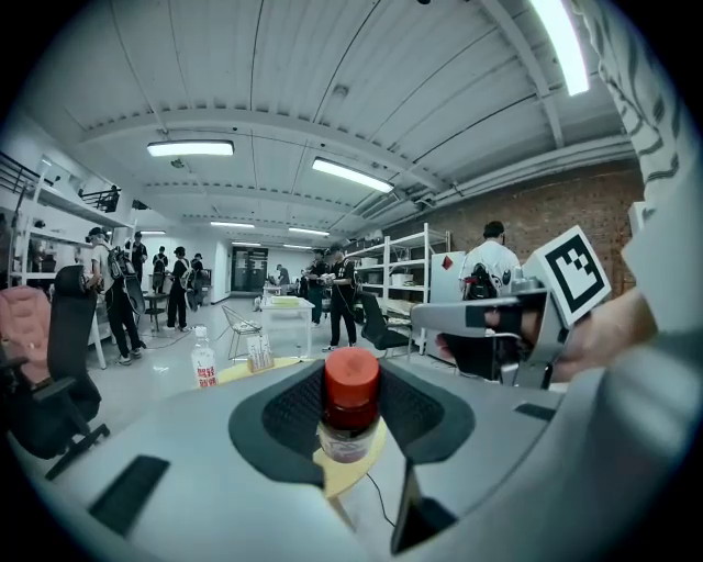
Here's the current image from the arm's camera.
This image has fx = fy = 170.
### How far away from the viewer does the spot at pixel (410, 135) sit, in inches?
The depth is 62.9 in.

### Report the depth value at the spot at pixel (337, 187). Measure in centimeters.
The depth is 293.8 cm.

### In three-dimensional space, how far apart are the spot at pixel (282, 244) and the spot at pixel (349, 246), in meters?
They're about 2.236 m apart.

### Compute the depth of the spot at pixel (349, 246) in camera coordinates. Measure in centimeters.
Maybe 517.5 cm.

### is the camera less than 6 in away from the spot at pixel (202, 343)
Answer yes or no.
No.

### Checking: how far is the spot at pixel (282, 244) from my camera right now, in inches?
The camera is 205.2 in from the spot at pixel (282, 244).

